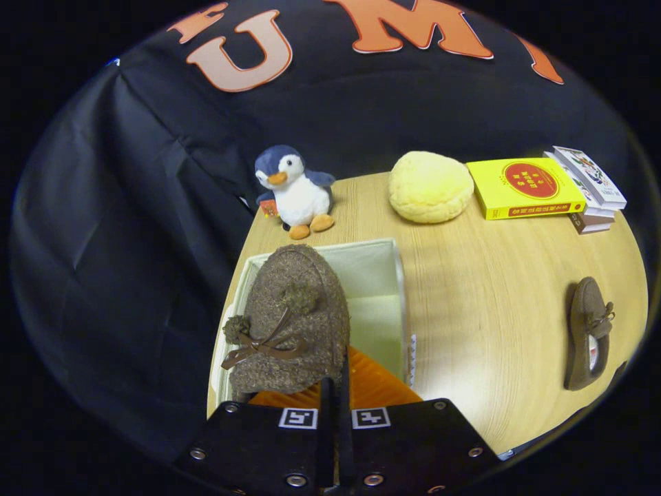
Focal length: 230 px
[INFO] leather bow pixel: x=258, y=347
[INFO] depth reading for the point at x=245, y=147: 69.0 centimeters
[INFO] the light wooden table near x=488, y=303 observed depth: 29.2 centimeters
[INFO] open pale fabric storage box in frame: yes
